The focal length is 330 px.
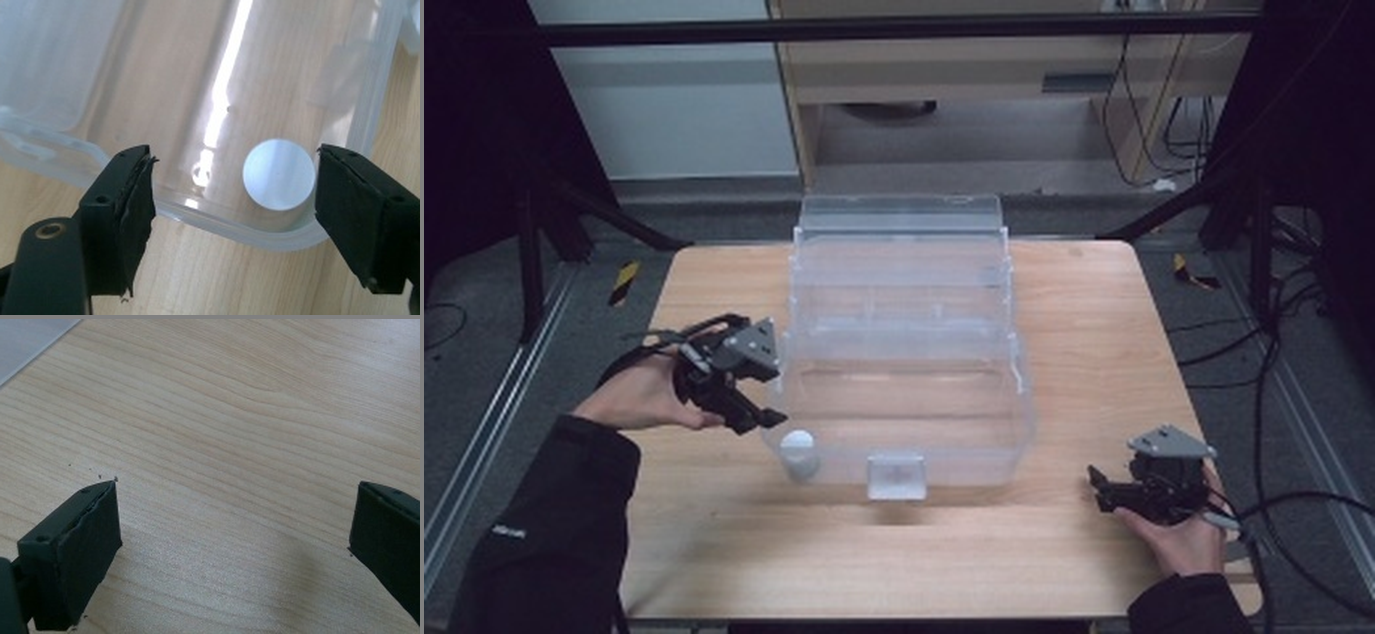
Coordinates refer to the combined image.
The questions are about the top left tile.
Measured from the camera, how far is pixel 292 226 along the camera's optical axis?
23.3 cm

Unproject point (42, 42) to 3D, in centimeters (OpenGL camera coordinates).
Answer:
(-14.8, 10.2, -28.0)

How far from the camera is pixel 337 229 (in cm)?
9.2

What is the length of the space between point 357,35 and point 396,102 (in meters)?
0.059

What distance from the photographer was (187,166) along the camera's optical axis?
248 millimetres

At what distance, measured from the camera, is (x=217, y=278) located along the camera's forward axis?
0.768 feet

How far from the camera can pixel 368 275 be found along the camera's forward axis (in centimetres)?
7.7

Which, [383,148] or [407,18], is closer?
[407,18]

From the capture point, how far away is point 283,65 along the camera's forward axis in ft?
0.815

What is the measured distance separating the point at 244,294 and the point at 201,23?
0.692 ft

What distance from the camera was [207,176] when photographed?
0.245 m

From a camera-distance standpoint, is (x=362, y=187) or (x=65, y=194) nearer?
(x=362, y=187)

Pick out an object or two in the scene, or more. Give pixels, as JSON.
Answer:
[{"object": "clear plastic box", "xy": [221, 223]}]

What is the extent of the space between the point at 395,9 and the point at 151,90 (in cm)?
17.2

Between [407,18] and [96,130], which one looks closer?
[407,18]

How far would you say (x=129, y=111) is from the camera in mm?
259

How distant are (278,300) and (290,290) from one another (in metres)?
0.011

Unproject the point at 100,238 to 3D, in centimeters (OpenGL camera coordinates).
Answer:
(-2.4, -1.8, -7.0)
